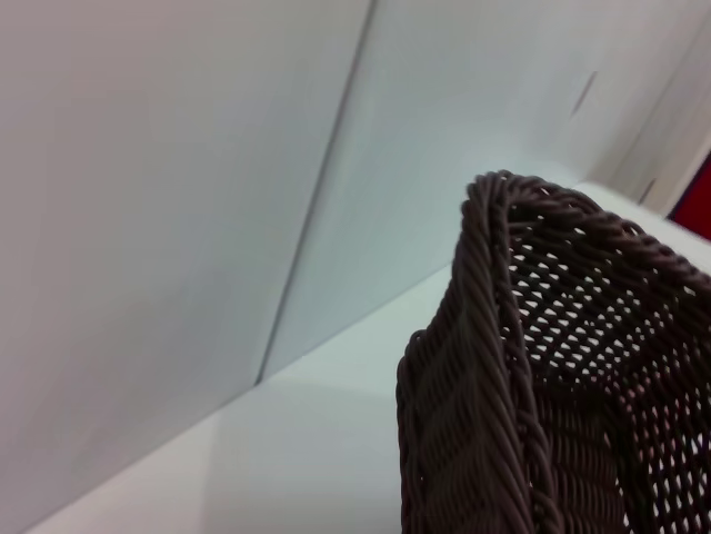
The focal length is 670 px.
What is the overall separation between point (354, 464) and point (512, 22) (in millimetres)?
283

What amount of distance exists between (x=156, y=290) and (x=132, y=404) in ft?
0.226

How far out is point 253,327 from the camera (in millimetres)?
374

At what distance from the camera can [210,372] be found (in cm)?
36.3

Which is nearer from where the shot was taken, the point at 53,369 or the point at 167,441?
the point at 53,369

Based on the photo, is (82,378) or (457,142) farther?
(457,142)

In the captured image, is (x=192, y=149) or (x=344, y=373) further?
(x=344, y=373)

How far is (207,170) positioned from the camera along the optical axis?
0.875ft

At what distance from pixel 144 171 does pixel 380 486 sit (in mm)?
239

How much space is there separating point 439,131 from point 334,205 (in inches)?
3.92

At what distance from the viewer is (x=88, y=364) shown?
0.278m

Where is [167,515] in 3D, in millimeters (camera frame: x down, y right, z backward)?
(124, -91, -344)

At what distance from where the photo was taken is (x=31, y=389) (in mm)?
260

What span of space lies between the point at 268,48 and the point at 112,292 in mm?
111

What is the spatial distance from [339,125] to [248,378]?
16.8 centimetres

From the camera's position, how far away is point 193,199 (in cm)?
27.0

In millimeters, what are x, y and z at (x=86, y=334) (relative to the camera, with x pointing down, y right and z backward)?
(25, -102, -266)

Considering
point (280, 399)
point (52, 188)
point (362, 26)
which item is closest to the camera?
point (52, 188)

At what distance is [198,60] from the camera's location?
9.07 inches

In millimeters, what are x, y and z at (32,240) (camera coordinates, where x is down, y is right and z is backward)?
(-9, -101, -220)

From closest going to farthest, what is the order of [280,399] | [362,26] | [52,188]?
[52,188] < [362,26] < [280,399]

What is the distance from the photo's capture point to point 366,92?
32.6cm

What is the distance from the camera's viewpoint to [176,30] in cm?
21.6
